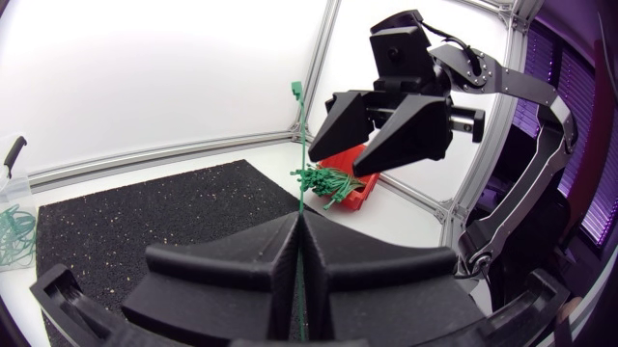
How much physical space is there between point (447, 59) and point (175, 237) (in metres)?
0.481

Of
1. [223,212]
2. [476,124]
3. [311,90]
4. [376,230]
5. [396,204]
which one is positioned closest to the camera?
[476,124]

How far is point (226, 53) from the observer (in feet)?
1.867

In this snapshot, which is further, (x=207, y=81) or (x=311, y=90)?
(x=311, y=90)

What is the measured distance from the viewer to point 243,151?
0.724 metres

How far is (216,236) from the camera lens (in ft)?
1.145

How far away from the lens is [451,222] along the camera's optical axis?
555 mm

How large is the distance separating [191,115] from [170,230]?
14.64 inches

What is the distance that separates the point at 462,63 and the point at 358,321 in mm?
284

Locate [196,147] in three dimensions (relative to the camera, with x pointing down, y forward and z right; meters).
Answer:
(-0.027, 0.590, -0.302)

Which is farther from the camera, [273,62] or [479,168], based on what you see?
[273,62]

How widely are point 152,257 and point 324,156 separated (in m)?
0.140

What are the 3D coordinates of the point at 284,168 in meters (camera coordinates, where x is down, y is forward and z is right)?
(0.035, 0.693, -0.050)

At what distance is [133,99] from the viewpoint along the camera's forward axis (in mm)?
418

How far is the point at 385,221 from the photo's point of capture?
0.546 m

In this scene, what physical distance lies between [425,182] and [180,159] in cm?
80.2

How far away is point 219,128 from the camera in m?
0.680

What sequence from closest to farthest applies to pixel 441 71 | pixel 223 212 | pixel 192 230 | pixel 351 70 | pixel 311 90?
pixel 441 71, pixel 192 230, pixel 223 212, pixel 351 70, pixel 311 90

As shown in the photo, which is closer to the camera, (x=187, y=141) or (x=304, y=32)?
(x=187, y=141)

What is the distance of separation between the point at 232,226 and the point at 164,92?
15.43 inches

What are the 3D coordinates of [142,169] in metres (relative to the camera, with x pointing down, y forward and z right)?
(0.032, 0.468, -0.414)

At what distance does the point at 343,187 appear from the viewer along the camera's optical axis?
50.5 cm

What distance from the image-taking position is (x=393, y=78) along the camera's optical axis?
175mm
